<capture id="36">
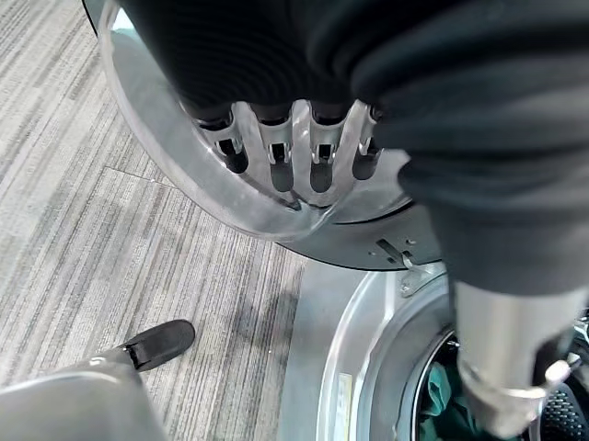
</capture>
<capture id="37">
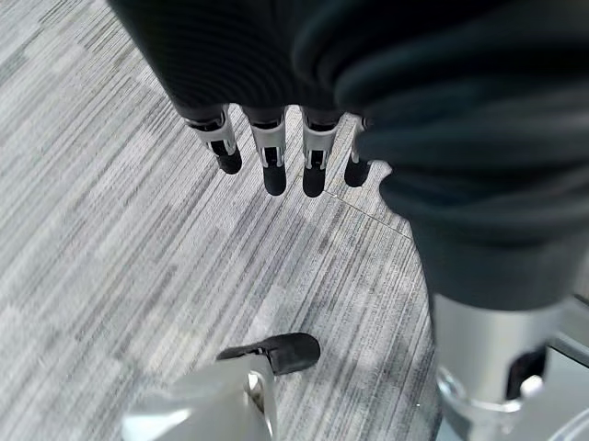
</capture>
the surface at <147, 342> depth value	466 millimeters
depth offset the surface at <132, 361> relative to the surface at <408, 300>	-127 millimeters
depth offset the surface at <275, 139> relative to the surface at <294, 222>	-430 millimeters
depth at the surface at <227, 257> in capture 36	614 millimeters
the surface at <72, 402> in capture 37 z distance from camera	428 millimeters
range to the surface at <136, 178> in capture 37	517 millimeters
